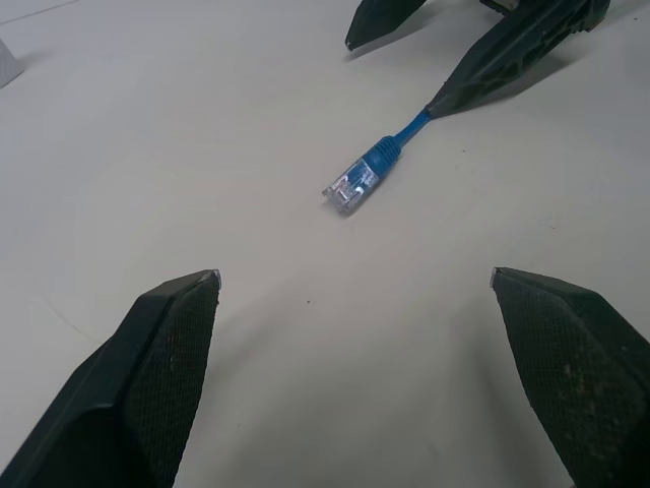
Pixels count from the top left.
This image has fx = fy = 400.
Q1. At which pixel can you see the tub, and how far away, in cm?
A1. Tub not found.

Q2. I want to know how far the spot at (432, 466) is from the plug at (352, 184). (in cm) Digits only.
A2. 9.8

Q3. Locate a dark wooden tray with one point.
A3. No dark wooden tray visible.

